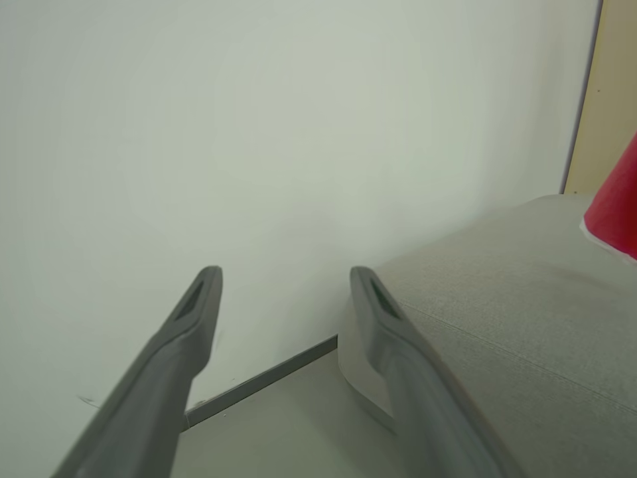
Between the wall at <68, 133> and the spot at pixel <420, 44>, the one that lies farther from the camera is the spot at pixel <420, 44>.
The depth of the spot at pixel <436, 401> is 2.4 inches.
Of the spot at pixel <592, 277> and the spot at pixel <438, 215>, the one sitting further away is the spot at pixel <438, 215>.
Between the spot at pixel <480, 121> and the spot at pixel <34, 106>, the more distant from the lens is the spot at pixel <480, 121>.
Along the camera's viewing axis, the spot at pixel <572, 215> is 36.9 inches out.
